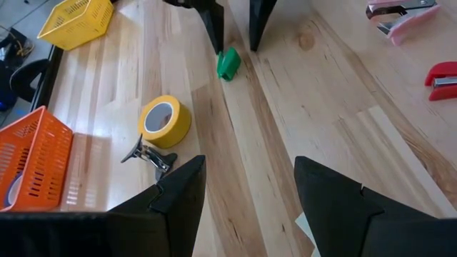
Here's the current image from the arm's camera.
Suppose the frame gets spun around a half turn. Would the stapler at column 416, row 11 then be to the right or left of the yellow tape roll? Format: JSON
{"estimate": "left"}
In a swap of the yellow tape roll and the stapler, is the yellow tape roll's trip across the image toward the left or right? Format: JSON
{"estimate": "right"}
